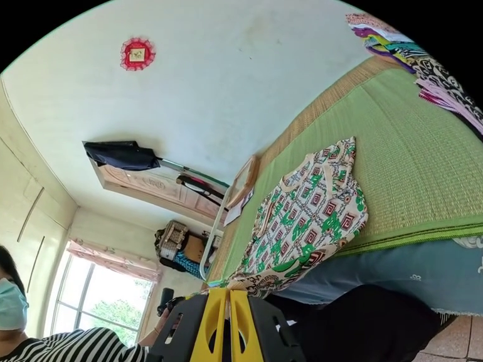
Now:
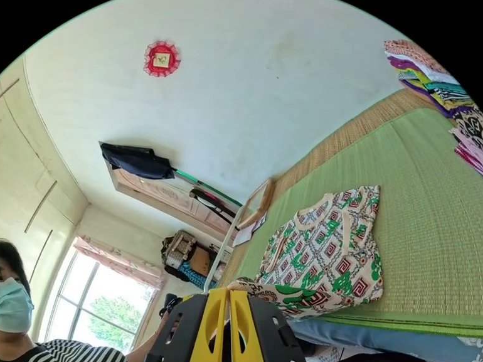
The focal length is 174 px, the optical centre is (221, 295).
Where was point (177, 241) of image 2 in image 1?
[169, 231]
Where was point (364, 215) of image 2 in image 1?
[343, 162]
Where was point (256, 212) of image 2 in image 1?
[244, 187]
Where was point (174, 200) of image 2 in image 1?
[162, 190]
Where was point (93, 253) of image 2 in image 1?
[87, 254]
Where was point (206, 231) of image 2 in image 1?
[197, 218]
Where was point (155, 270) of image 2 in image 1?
[150, 263]
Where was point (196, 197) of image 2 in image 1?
[183, 183]
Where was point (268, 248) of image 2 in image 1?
[258, 216]
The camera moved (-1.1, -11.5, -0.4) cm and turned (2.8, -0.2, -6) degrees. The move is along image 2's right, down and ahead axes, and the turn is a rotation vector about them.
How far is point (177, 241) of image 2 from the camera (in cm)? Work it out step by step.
Same point in image 1: (169, 231)
Lens distortion: small
Without the rotation = (169, 231) rotated by (-2.8, 0.2, 6) degrees = (177, 236)
Shift in y = 236 - 241 = -5 px, too small to triangulate
Depth by eye ≈ 300.5 cm
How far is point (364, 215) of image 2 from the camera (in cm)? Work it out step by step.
Same point in image 1: (343, 162)
Lens distortion: too large to triangulate
Depth by eye ≈ 40.3 cm
